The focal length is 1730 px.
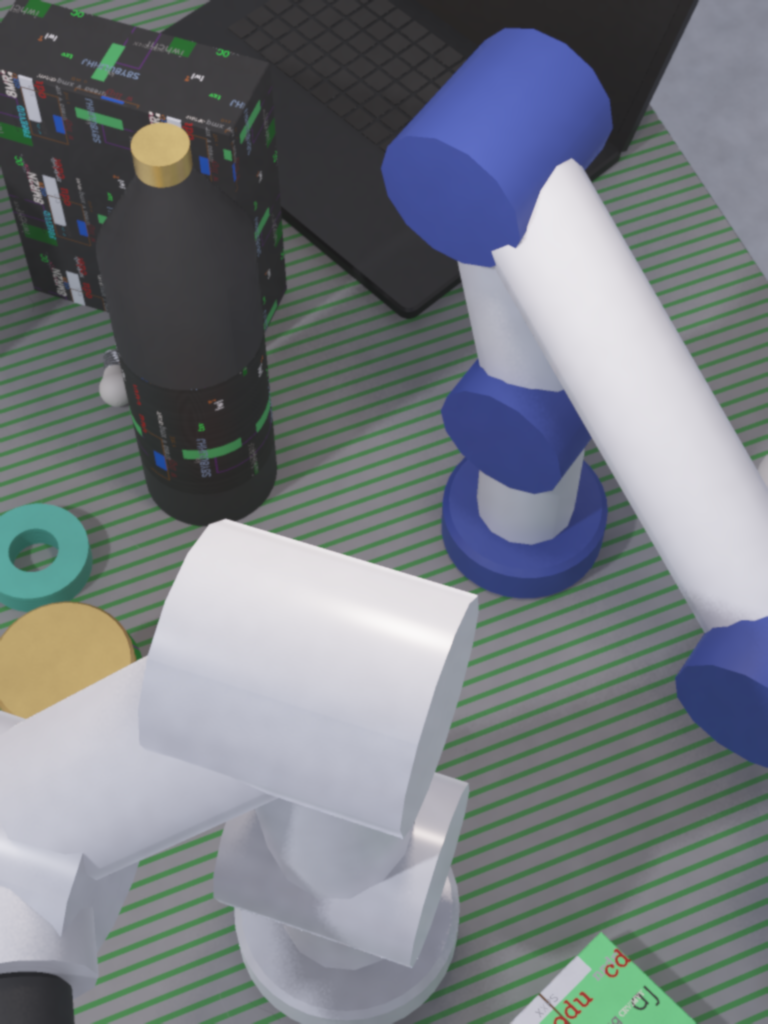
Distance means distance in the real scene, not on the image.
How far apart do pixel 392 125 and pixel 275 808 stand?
710 millimetres

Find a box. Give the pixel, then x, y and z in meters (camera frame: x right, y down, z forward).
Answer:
(91, 124), at (-0.178, -0.235, 1.053)

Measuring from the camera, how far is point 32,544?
1.12 metres

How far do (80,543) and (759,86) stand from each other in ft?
4.79

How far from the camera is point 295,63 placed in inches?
52.41

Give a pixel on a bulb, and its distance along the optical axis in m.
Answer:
(112, 380), 1.164 m

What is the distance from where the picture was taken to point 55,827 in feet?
2.26

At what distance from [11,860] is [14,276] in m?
0.63

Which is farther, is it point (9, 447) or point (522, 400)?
point (9, 447)

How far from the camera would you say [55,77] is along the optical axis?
40.91 inches

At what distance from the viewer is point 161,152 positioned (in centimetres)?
88.6

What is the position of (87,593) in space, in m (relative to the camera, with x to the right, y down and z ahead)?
(-0.189, 0.052, 1.107)

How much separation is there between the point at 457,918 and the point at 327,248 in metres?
0.51

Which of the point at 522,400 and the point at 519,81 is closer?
the point at 519,81

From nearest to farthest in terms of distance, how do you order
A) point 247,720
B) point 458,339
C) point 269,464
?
point 247,720
point 269,464
point 458,339

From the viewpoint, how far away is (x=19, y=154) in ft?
3.62

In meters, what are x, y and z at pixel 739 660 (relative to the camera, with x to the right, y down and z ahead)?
(0.167, 0.070, 0.815)

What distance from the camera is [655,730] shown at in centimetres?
105.8

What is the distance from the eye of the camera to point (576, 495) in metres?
1.09
